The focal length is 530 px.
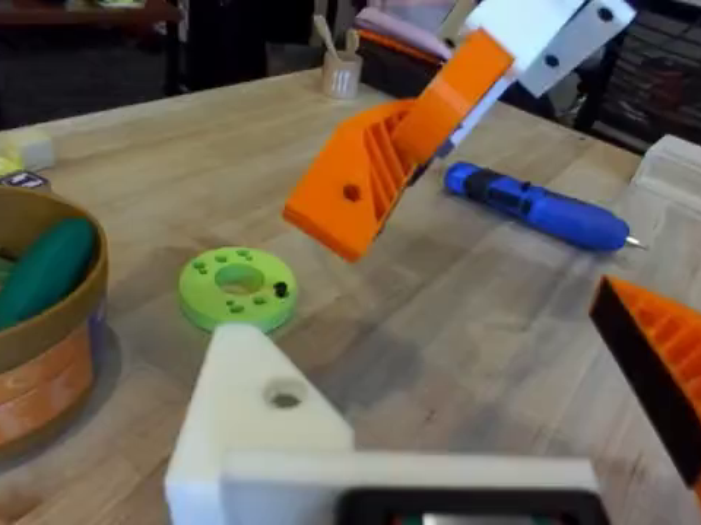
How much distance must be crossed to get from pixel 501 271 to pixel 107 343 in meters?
0.362

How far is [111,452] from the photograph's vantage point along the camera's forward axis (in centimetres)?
30.8

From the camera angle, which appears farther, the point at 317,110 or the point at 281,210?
the point at 317,110

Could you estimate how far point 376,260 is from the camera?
51.0 centimetres

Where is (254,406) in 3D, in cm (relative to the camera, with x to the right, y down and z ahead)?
(-1.9, 2.8, 10.5)

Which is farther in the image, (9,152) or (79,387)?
(9,152)

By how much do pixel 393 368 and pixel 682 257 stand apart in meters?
0.431

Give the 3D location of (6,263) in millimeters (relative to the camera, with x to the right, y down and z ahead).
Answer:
(-213, 1, 330)

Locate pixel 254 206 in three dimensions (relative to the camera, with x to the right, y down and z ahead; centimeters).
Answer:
(-9.8, -5.8, 54.9)

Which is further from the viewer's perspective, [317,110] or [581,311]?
[317,110]

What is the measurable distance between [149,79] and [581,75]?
7.631ft

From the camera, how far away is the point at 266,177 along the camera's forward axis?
1.984 feet

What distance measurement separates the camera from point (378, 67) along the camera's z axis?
2.966 ft

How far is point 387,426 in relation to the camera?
1.168ft

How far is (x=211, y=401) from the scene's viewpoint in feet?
0.350

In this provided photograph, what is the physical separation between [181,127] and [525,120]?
0.584 metres

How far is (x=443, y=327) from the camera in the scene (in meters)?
0.448

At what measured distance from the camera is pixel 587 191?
729 millimetres

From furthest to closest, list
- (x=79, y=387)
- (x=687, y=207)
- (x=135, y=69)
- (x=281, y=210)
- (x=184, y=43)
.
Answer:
(x=135, y=69) → (x=184, y=43) → (x=687, y=207) → (x=281, y=210) → (x=79, y=387)

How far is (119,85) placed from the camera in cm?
286.4

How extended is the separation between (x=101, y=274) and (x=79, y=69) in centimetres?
317.2

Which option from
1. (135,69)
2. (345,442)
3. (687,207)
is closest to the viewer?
(345,442)

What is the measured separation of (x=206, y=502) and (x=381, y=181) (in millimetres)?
162
